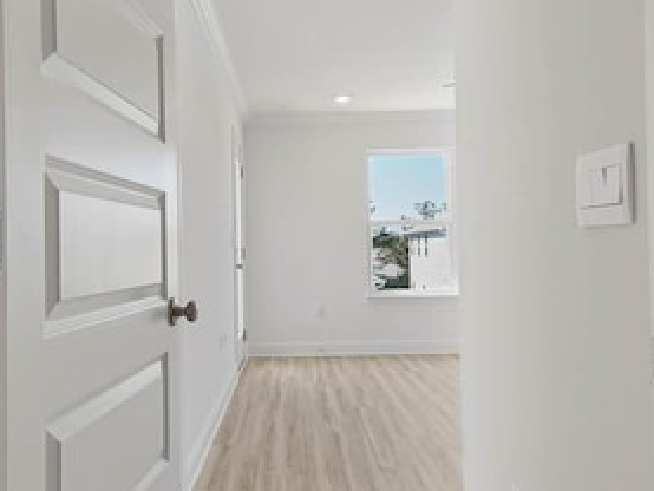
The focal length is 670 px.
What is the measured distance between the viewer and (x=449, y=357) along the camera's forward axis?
264 inches

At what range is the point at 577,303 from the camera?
3.68 ft

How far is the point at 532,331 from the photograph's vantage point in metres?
1.35

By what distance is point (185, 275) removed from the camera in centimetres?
310

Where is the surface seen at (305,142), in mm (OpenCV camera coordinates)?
(-238, -1072, 6955)

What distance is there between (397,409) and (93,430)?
12.1 feet

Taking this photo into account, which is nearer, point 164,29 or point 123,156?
point 123,156

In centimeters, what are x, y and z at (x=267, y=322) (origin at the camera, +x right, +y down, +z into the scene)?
(-62, 78, 689)

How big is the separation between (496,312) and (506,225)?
9.0 inches

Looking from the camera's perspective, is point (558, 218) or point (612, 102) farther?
point (558, 218)

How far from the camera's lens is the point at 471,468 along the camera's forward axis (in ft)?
6.19

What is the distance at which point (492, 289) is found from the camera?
64.1 inches

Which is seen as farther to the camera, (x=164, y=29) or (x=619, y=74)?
(x=164, y=29)

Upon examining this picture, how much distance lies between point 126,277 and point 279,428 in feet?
10.1

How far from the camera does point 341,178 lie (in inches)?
275

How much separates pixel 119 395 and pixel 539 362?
2.55 ft

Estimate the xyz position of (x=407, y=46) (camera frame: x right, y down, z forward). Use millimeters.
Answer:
(548, -1395, 4695)

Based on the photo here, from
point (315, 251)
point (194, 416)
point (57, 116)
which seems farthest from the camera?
point (315, 251)

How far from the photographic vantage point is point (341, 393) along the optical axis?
508cm

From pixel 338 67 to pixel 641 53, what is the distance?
175 inches

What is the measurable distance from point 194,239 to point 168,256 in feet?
6.40

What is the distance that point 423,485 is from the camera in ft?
9.90

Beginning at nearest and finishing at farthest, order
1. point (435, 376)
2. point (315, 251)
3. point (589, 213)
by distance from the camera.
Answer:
1. point (589, 213)
2. point (435, 376)
3. point (315, 251)
